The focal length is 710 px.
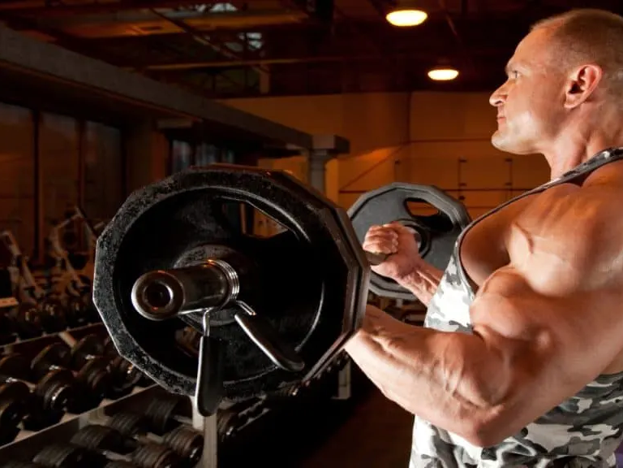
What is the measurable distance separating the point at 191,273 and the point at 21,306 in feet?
12.8

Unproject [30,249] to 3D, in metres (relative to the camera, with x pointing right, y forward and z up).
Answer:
(-2.51, 6.54, -0.13)

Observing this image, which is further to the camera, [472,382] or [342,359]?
[342,359]

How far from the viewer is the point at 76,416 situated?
2.78 m

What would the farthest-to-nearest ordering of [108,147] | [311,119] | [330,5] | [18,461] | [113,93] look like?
1. [311,119]
2. [108,147]
3. [330,5]
4. [113,93]
5. [18,461]

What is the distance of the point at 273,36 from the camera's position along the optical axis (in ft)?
25.1

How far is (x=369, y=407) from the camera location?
439 cm

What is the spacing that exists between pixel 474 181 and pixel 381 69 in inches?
85.9

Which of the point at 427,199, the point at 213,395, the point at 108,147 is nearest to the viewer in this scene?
the point at 213,395

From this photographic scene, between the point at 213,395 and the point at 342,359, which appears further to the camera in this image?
the point at 342,359

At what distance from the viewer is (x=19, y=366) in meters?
2.98

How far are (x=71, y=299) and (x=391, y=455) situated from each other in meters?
2.30

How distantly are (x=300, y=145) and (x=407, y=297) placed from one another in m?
5.49

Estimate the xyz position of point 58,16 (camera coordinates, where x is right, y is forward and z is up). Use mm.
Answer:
(-2249, 6497, 1930)

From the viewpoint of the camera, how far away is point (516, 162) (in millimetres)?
9604

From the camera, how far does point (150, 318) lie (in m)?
0.58

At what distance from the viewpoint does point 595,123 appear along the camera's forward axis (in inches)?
36.0

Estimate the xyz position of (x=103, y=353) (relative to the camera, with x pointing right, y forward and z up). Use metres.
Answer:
(-0.97, 3.41, -0.56)

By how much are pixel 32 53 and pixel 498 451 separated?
8.89ft

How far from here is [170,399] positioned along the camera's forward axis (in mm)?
3093

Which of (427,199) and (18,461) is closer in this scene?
(427,199)

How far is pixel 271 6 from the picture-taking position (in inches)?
233

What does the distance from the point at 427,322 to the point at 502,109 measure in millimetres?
319
